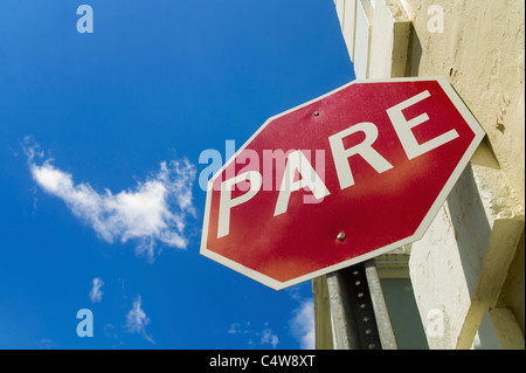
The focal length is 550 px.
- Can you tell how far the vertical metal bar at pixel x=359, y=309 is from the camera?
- 145 cm
